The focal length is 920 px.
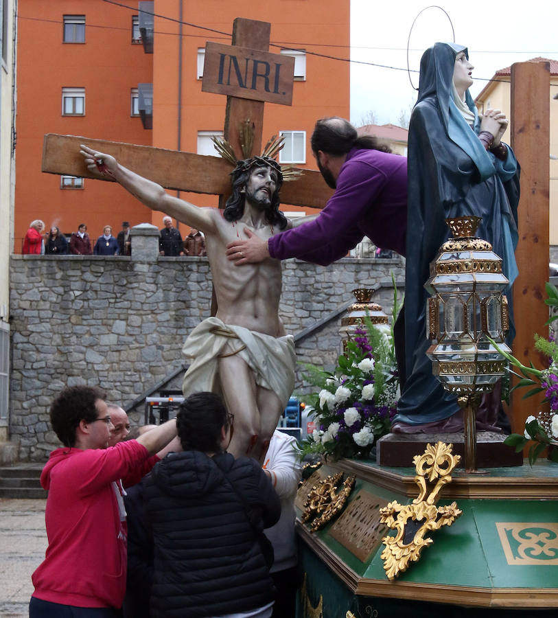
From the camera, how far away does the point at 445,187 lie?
11.3ft

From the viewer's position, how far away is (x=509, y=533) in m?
2.58

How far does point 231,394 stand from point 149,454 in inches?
29.1

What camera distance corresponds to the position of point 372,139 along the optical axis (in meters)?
4.11

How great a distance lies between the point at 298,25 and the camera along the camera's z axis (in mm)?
24953

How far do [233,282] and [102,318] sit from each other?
15202mm

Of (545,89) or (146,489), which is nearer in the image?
(146,489)

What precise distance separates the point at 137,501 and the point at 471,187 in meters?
1.79

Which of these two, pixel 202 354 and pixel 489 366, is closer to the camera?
pixel 489 366

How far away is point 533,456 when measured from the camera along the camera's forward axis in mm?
2918

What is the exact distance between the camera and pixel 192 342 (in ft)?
14.0

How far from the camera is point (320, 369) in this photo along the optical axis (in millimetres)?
4469

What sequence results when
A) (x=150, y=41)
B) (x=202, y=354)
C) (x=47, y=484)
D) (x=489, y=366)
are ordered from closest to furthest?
(x=489, y=366)
(x=47, y=484)
(x=202, y=354)
(x=150, y=41)

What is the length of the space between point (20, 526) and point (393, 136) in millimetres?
26327

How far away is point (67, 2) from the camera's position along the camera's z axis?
29.5 m

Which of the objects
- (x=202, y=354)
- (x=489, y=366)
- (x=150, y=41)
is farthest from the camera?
(x=150, y=41)

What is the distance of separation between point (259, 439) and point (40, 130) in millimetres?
26541

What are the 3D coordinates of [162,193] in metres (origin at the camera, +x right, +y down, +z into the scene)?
(-0.56, -0.56, 4.44)

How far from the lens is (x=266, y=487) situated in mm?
3211

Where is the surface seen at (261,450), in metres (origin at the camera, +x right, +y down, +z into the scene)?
(-0.08, 0.65, 4.22)

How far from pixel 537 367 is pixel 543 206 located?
2.56 feet

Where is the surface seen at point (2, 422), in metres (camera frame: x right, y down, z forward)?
(-5.56, 2.28, 18.47)
